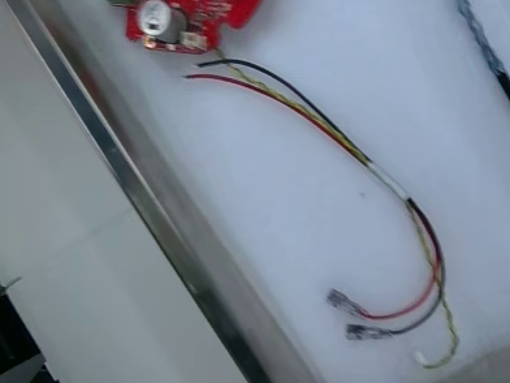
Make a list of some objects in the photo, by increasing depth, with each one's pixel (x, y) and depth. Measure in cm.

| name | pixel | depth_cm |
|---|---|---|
| black cable | [253, 65] | 24.8 |
| black cable | [354, 331] | 26.1 |

